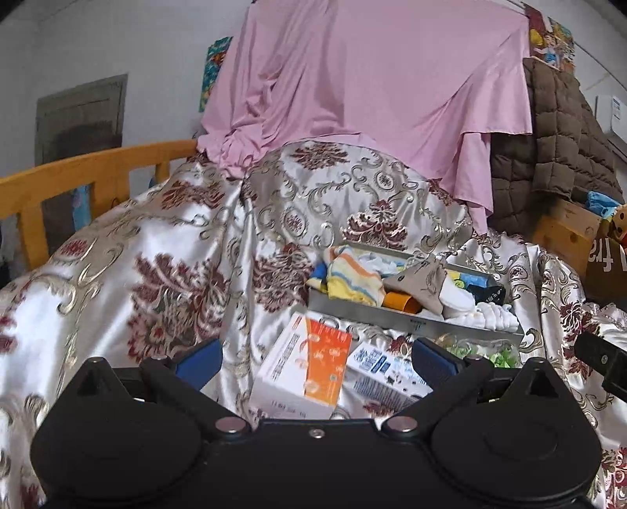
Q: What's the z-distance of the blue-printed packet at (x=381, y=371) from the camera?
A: Depth: 32.7 cm.
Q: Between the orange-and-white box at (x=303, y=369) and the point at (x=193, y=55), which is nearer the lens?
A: That's the orange-and-white box at (x=303, y=369).
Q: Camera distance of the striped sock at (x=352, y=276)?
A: It's 45.6 cm away.
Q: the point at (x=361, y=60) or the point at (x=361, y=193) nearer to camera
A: The point at (x=361, y=193).
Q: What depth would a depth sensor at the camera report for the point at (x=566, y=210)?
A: 62.3 cm, roughly.
